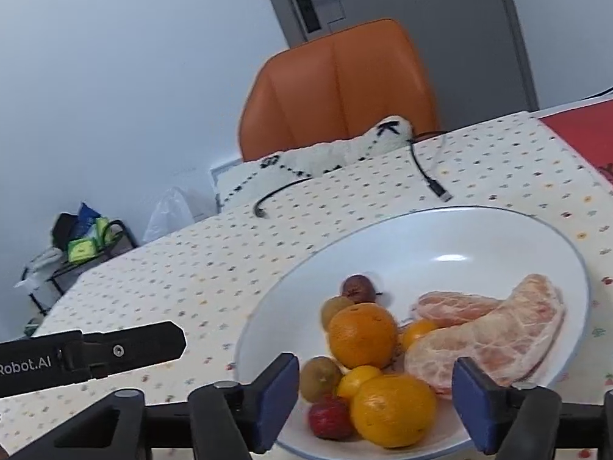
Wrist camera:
Query: Would a robot that picked up the white plate seen at column 467, row 247 and carried it to the red fruit seen at column 328, row 416 need to move it farther from the camera or closer to the camera?
Result: Closer.
Query: Compared with the white plate seen at column 467, row 247, is the red fruit seen at column 328, row 416 on the right or the left in the picture?
Result: Left.
Query: In this photo, with respect to the large orange seen at column 362, row 333, does the white plate seen at column 467, row 247 appear left or right?
Result: Right.
Query: Is the width of the large orange seen at column 362, row 333 larger than 100 mm?
Result: No.
